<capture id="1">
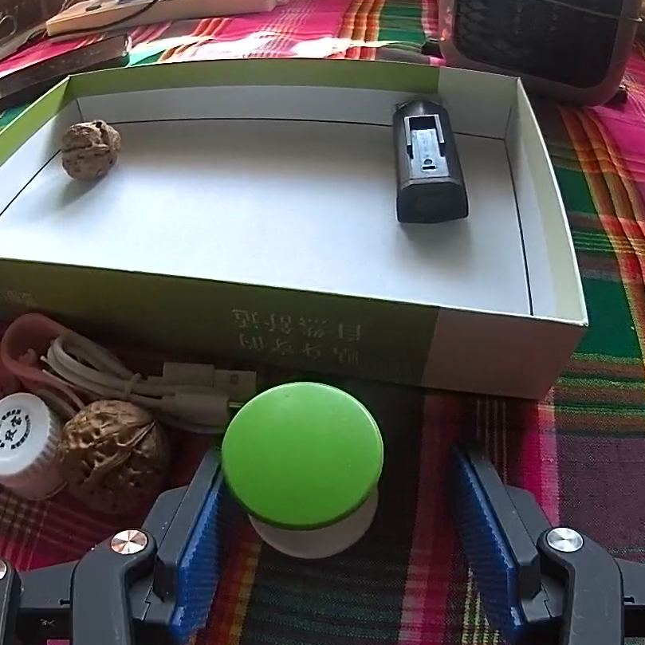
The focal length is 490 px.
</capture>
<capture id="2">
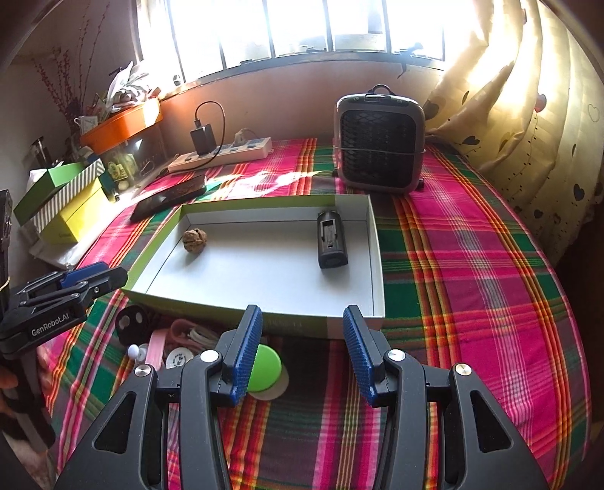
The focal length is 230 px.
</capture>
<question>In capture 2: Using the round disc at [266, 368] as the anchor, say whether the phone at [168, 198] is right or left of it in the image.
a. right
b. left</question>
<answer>b. left</answer>
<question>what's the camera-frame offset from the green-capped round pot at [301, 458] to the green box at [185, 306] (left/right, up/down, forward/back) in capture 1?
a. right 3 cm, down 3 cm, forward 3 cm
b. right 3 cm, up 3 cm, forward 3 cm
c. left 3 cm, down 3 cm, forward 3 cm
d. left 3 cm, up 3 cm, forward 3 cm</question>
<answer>d. left 3 cm, up 3 cm, forward 3 cm</answer>
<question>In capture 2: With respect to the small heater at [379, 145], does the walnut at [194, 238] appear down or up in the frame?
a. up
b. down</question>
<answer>b. down</answer>
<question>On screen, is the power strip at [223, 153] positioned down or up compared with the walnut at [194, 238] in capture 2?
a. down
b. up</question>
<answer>b. up</answer>
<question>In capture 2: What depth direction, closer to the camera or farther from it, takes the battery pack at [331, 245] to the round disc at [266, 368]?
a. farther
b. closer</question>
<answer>b. closer</answer>
